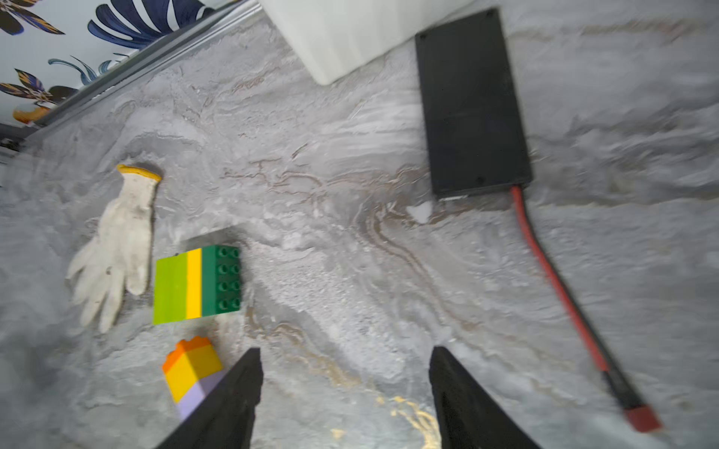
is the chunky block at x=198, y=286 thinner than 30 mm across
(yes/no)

No.

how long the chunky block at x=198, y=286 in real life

3.7 in.

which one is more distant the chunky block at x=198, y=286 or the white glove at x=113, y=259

The white glove.

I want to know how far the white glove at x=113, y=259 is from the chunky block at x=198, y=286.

7.3 in.

